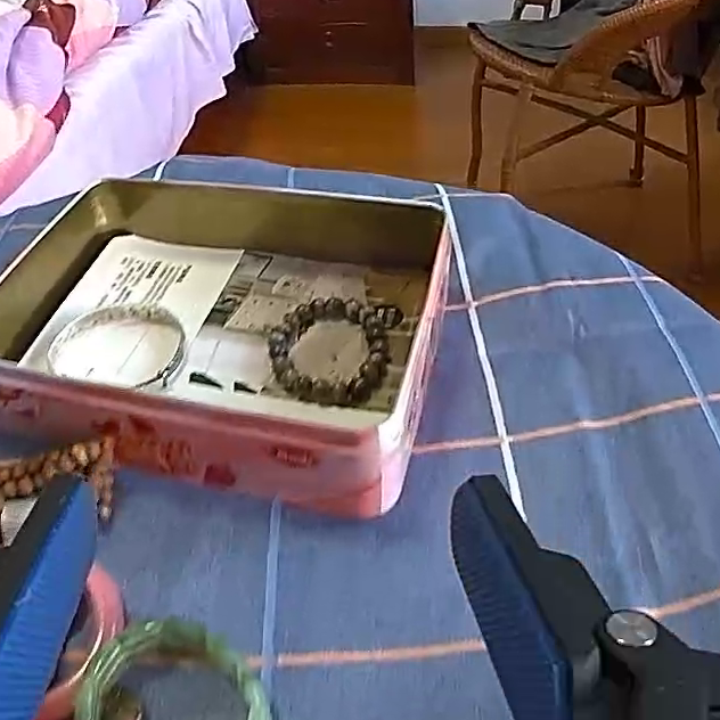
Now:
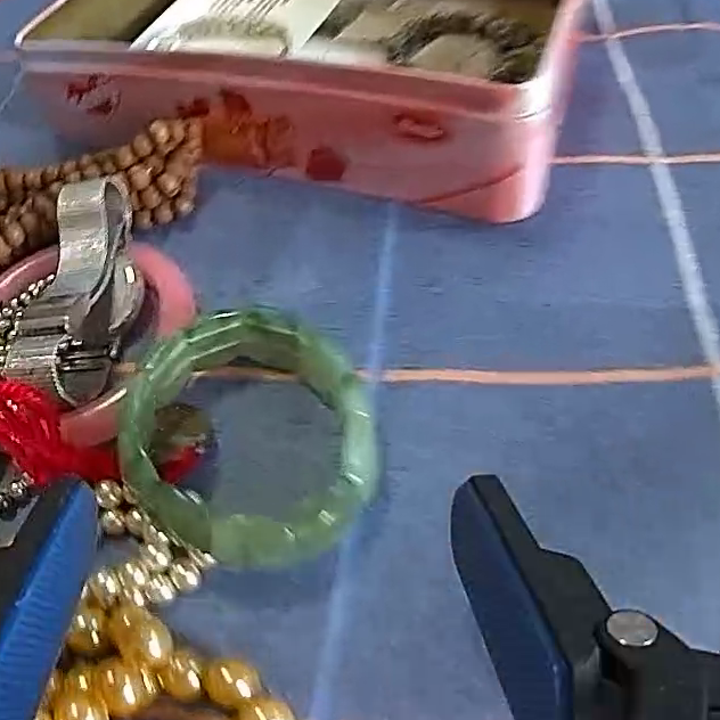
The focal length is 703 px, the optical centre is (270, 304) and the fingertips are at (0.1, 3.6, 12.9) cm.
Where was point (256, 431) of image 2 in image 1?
[179, 709]
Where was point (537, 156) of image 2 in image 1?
[394, 467]
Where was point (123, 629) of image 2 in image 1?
out of view
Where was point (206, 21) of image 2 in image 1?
[110, 307]
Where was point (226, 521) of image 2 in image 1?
out of view
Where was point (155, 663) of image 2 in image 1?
out of view
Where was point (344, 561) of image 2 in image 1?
out of view
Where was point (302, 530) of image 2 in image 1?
out of view
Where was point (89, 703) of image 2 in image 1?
out of view
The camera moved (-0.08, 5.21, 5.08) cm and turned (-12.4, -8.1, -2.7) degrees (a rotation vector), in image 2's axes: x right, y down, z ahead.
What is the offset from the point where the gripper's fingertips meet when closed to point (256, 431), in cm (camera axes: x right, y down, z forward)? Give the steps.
Match in image 1: (179, 709)
Lens distortion: too large to triangulate
Depth by eye ≈ 17.4 cm
Right of the camera = (x − centre x) × depth / focal length = (256 − 270) × 17.4 / 703 = -0.3 cm
Down from the camera = (y − centre y) × depth / focal length = (431 − 304) × 17.4 / 703 = 3.1 cm
Offset = (right, down, depth) − fingertips = (-0.3, 3.1, 17.4) − (0.1, 3.6, 12.9) = (-0.4, -0.5, 4.5) cm
Between the fingers? no
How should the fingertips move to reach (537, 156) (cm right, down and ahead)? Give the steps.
Match in image 1: (394, 467)
Lens distortion: too large to triangulate
Depth by eye ≈ 19.3 cm
Right of the camera ≈ 7.8 cm
Down from the camera ≈ -4.4 cm
Offset = (right, down, depth) − fingertips = (7.8, -4.4, 19.3) − (0.1, 3.6, 12.9) = (7.7, -8.0, 6.4) cm
Between the fingers? no
